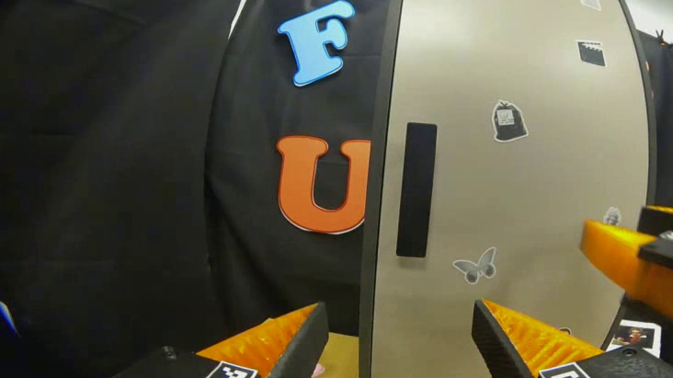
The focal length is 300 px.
(1) For this image, is the camera closer to the black vertical handle near (416, 189) or not, when compared with the spot at (633, 324)? True or false?
Solution: True
(2) Along the viewing direction, how far away is the cabinet near (521, 193)? Roughly is fine. Tell me briefly.
Solution: I'd estimate 273 millimeters.
(3) Give me the depth of the spot at (460, 343). Roughly is fine. Tell me briefly.
Solution: About 300 millimeters from the camera.
(4) Range to the spot at (235, 266)? Roughly is fine. Tell me briefly.
Solution: Roughly 895 millimeters from the viewpoint.
(5) State how much farther from the camera the spot at (323, 41) is than the spot at (567, 284). Roughly is fine. Tell me briefly.
Solution: Just about 595 millimeters.
